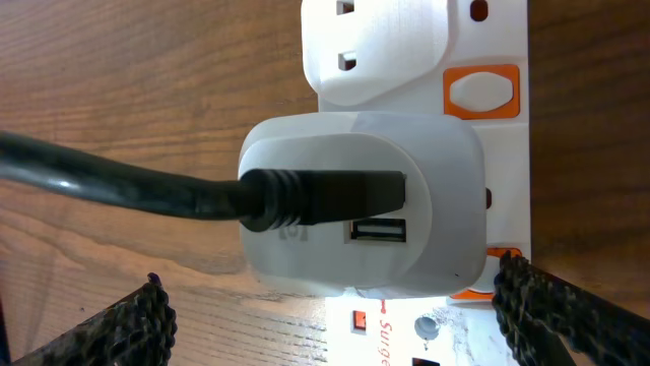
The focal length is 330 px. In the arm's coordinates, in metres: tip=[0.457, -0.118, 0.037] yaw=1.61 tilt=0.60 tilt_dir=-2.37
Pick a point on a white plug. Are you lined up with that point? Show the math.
White plug: pixel (317, 259)
Going straight down, the gripper lands at: (321, 302)
Offset right in the picture ≈ 0.004 m
Offset up in the picture ≈ 0.015 m
Picture right, in the arm's axes = (cos(yaw), sin(yaw)) = (cos(1.61), sin(1.61)) = (-0.039, 0.999)
Picture up, in the arm's axes = (-sin(yaw), cos(yaw)) = (-0.999, -0.039)
Move = offset right · picture right + offset up · picture up = 0.004 · (-0.039, 0.999) + 0.015 · (-0.999, -0.039) = (-0.015, 0.003) m
Goal = tip + move = (0.457, -0.118) + (-0.015, 0.003) = (0.442, -0.115) m
Distance to move = √((-0.015)² + 0.003²) = 0.015 m
Lined up (within 0.02 m)? 0.015 < 0.02, so yes
